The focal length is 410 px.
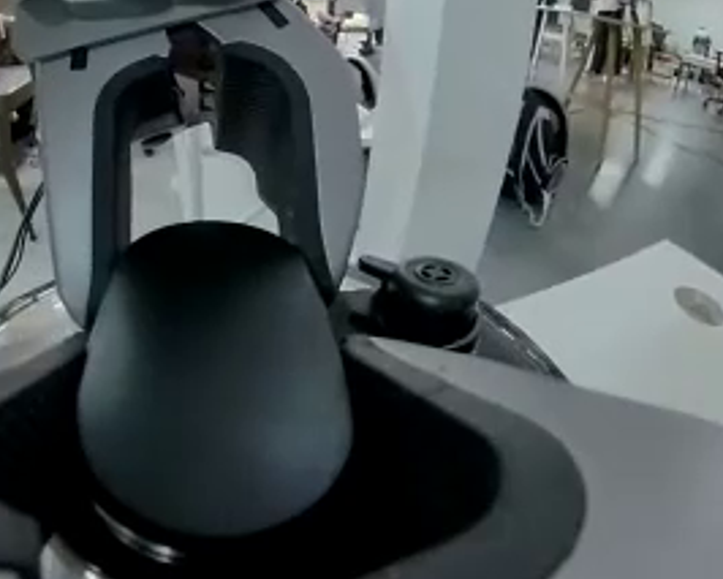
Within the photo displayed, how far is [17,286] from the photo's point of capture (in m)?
1.17

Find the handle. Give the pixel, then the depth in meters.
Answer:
(213, 373), 0.088 meters

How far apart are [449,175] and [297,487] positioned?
881mm

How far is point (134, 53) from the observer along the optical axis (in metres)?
0.10

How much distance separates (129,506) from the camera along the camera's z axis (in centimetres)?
7.1

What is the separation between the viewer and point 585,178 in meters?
2.05

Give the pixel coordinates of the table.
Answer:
(689,308)

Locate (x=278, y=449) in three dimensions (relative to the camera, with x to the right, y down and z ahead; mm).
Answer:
(-15, 32, 83)

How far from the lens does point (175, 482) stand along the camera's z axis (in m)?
0.07

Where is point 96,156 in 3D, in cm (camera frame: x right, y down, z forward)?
(-8.0, -3.7, 10.3)

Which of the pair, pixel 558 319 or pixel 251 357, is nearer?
pixel 251 357

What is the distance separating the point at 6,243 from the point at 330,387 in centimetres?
187.7

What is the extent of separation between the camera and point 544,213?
56.89 inches

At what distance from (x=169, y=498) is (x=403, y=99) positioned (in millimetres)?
881

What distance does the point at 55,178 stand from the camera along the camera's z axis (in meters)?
0.10

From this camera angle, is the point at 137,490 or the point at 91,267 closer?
the point at 137,490

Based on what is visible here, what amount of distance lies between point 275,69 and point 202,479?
12.1 cm

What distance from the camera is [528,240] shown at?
4.995 ft
